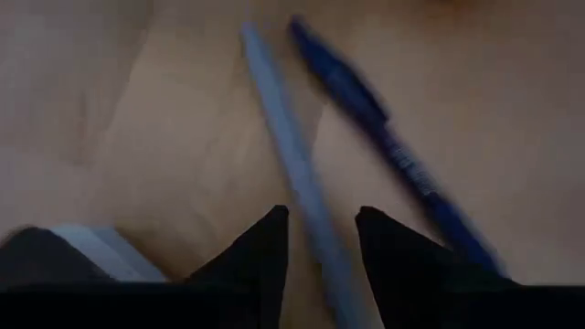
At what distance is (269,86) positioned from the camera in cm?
12.1

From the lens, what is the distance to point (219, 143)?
12.2cm

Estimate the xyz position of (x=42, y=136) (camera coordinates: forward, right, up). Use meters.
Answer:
(0.121, -0.105, 0.013)

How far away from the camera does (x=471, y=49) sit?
0.13 metres

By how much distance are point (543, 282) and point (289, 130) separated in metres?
0.12

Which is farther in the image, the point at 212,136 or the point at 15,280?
the point at 212,136

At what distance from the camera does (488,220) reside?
119 mm

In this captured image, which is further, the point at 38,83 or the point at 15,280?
the point at 38,83

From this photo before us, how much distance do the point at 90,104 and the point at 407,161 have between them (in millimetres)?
133

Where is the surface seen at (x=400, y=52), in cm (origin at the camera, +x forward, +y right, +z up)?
(13.0, 4.7, 5.1)

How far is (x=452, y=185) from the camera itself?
0.12m

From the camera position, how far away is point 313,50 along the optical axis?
0.406 ft

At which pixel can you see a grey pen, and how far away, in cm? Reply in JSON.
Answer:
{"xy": [292, 169], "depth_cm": 11.6}

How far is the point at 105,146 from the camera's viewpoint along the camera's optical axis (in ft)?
0.40

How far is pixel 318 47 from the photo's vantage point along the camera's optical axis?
124 mm

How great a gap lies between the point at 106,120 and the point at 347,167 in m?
0.10

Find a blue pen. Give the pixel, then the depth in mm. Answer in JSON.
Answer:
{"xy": [393, 156], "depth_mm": 118}

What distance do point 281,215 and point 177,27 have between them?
3.82 inches

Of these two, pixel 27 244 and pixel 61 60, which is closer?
pixel 27 244
